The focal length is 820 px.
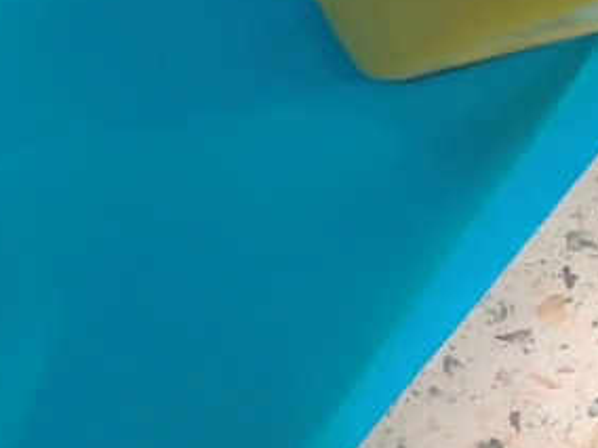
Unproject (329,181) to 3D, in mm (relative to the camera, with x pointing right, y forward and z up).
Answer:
(4, 114, 6)

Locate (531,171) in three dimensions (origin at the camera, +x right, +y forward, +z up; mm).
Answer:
(30, 115, 7)

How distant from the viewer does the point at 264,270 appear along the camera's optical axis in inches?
4.38

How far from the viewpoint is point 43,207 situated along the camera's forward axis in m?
0.114

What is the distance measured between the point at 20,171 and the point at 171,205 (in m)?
0.023

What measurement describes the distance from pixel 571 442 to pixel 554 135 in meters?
0.040

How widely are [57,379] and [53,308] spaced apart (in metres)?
0.010

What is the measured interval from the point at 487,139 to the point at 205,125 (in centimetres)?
3.8

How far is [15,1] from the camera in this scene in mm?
121

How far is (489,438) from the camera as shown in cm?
11.1

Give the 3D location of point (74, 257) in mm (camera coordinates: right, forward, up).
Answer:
(-31, 112, -5)

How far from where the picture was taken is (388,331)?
11.0 centimetres

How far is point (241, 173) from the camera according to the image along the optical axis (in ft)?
0.375

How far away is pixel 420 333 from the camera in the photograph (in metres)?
0.111

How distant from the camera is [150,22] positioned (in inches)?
4.74

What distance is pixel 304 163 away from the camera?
0.375 ft

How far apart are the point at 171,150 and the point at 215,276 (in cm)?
1.9

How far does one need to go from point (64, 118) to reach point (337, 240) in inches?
1.69
